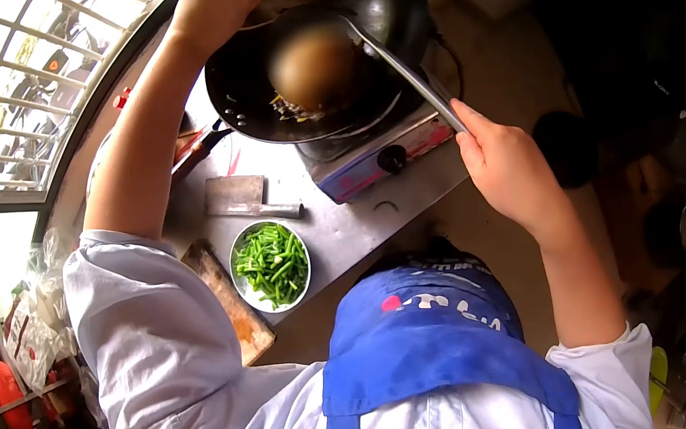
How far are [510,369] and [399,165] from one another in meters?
0.397

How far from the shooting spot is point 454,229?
1.236 m

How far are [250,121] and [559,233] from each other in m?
0.444

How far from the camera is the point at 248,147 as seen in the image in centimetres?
70.3

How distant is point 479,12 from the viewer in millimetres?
1034

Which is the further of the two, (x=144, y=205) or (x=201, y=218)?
(x=201, y=218)

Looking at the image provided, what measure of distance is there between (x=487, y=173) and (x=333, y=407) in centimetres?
23.8

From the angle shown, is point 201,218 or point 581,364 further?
point 201,218

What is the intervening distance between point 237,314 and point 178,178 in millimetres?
365

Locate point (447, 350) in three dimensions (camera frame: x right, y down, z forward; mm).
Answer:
(82, 108, 217)

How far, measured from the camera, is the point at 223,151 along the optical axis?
703 millimetres

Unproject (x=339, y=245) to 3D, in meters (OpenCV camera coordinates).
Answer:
(-0.007, 0.062, 0.630)

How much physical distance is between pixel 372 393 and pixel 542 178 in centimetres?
22.7

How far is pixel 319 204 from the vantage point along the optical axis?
646mm

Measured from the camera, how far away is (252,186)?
26.11 inches

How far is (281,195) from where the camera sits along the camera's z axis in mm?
658

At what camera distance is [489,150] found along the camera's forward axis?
9.86 inches

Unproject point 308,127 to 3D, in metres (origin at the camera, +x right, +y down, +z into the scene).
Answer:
(-0.056, -0.139, 0.477)

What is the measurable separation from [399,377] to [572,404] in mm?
147

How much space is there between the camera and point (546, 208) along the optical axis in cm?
22.1
